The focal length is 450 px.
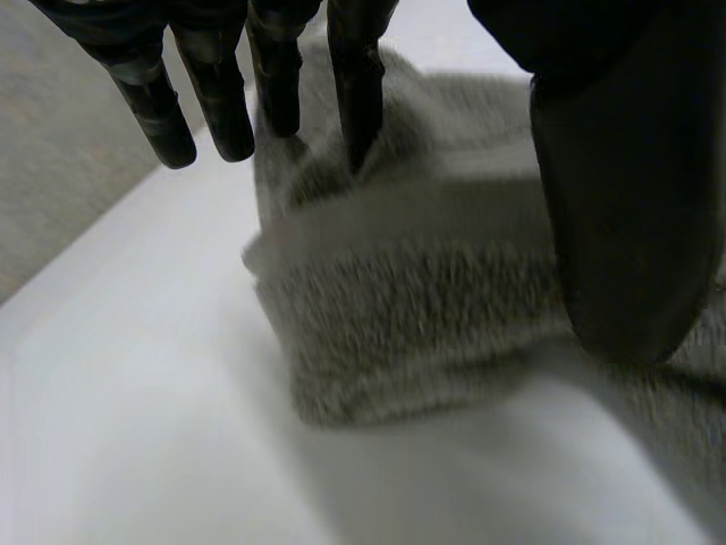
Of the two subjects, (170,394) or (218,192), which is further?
(218,192)

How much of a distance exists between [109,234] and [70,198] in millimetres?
93

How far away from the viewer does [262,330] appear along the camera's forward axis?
301mm

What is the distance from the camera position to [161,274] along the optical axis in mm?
414

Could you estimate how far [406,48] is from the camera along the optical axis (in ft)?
1.558

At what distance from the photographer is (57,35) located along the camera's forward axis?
520 millimetres

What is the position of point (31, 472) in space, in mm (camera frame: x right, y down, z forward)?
(-238, 141, 316)

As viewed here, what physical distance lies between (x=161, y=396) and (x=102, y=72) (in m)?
0.465

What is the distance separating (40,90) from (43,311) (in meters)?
0.266

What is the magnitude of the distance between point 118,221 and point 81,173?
0.301 ft

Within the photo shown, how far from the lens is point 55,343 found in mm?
429

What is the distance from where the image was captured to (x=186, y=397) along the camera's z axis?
0.963 feet

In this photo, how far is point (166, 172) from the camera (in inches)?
23.52

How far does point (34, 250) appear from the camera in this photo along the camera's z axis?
575 mm

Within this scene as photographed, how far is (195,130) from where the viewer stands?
644 mm

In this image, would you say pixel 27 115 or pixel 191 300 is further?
pixel 27 115

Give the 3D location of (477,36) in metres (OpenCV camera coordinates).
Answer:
(0.107, -0.226, 0.417)

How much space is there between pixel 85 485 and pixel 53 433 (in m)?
0.077

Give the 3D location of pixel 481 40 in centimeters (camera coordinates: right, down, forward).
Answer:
(10.8, -21.7, 40.7)

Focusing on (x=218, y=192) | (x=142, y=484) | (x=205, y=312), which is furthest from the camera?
(x=218, y=192)

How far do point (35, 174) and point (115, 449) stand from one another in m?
0.431

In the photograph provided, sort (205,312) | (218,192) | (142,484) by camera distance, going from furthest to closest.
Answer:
(218,192), (205,312), (142,484)

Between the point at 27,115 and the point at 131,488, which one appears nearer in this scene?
the point at 131,488
